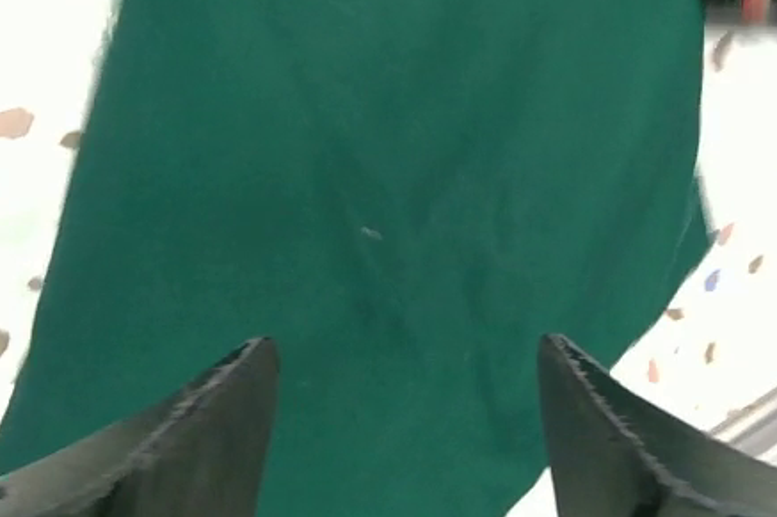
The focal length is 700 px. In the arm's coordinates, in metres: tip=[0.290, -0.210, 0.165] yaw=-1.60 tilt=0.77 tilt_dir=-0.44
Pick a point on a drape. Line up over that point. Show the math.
Drape: pixel (400, 119)
Where the gripper would land: (293, 243)
Offset right in the picture: about 0.045 m
Offset up in the picture: about 0.049 m
Picture right, in the arm's axes = (cos(yaw), sin(yaw)) = (cos(-1.60), sin(-1.60)) = (-0.029, -1.000)
Picture up, in the arm's axes = (-sin(yaw), cos(yaw)) = (1.000, -0.029)
Move = offset right * picture right + offset up * picture up = 0.045 * (-0.029, -1.000) + 0.049 * (1.000, -0.029) = (0.048, -0.046) m
Target = tip + move = (0.290, -0.210) + (0.048, -0.046) = (0.338, -0.256) m
Distance to move = sqrt(0.048^2 + (-0.046)^2) = 0.066 m
Already lined up (within 0.02 m)? 0.066 >= 0.02, so no
